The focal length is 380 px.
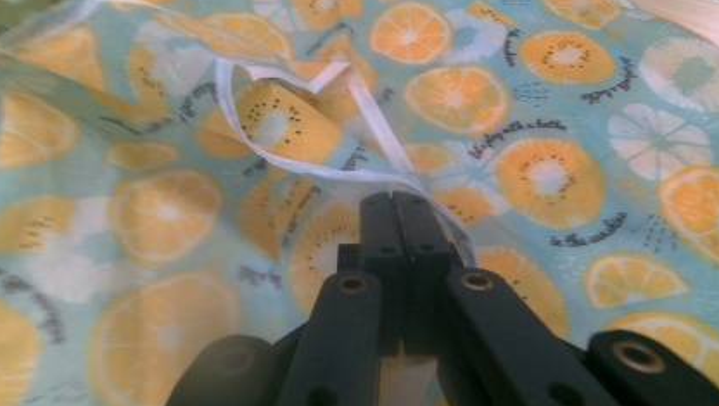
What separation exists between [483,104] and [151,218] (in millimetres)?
162

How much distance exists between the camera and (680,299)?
0.131 metres

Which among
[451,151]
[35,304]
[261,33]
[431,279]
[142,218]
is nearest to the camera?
[431,279]

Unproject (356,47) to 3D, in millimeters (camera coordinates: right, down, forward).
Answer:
(-1, -88, 212)

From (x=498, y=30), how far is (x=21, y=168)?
0.233 meters

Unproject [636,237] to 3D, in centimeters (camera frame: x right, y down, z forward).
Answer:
(11.5, 1.4, 15.6)

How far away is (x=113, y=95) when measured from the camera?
16.6 centimetres

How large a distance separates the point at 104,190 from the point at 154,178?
1.9 centimetres

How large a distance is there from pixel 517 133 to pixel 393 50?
82 millimetres

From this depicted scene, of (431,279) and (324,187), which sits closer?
(431,279)

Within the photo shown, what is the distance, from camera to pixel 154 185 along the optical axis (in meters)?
0.160

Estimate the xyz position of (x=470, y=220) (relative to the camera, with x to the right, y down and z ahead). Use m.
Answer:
(0.048, 0.007, 0.161)

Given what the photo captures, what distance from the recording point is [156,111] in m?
0.168

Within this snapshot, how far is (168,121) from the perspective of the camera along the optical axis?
16.7cm

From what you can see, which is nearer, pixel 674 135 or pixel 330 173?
pixel 330 173

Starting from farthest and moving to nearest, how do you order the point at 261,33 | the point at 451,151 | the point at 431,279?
1. the point at 261,33
2. the point at 451,151
3. the point at 431,279

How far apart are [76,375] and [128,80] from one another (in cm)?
12.3

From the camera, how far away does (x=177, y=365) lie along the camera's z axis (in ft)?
0.368

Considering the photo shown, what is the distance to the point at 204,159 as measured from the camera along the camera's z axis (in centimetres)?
16.6

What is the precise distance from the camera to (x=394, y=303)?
0.080 metres

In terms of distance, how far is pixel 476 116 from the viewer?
0.188 meters

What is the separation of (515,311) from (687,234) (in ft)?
0.447
